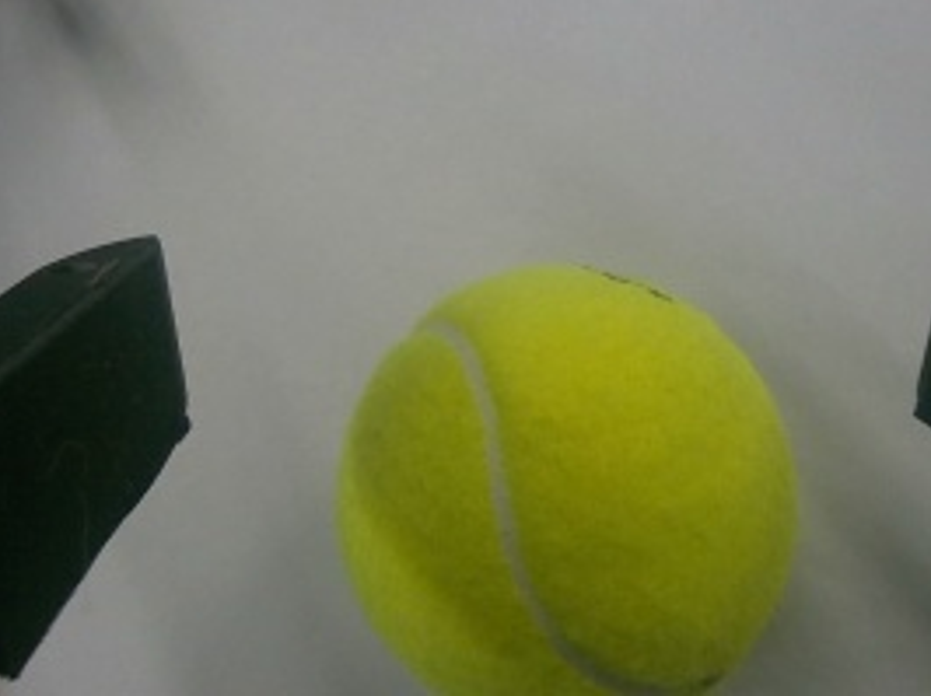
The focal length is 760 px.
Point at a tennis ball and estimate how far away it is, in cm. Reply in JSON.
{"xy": [565, 491], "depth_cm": 8.6}
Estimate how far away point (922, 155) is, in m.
0.147
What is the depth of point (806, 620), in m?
0.125
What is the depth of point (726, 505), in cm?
8.9
